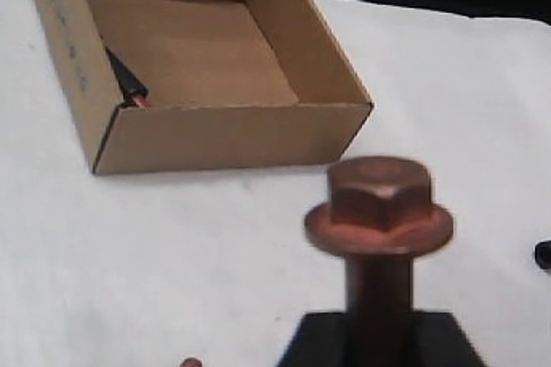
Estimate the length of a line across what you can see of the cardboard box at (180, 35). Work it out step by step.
True span ≈ 15.7 cm
Edge pixels: (48, 42), (326, 29)
Span in pixels = √((326 - 48)² + (42 - 29)²) = 278 px
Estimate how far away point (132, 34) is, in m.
0.469
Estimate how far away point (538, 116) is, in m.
0.640
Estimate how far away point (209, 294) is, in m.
0.376
